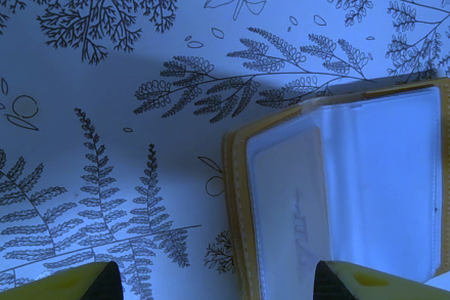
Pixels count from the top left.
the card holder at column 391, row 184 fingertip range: 0.117 m.
